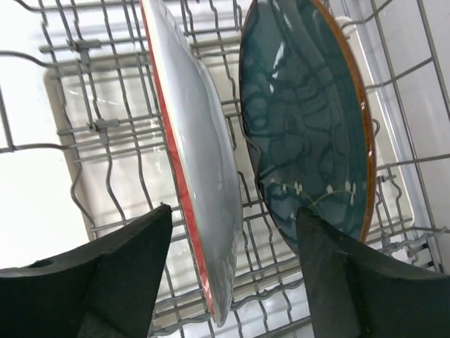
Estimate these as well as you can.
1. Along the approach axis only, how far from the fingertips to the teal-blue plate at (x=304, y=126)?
8.7 centimetres
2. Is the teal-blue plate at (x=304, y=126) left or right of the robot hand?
Right
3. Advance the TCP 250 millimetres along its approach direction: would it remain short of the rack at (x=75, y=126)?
No
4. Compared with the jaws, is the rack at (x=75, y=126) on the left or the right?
Left
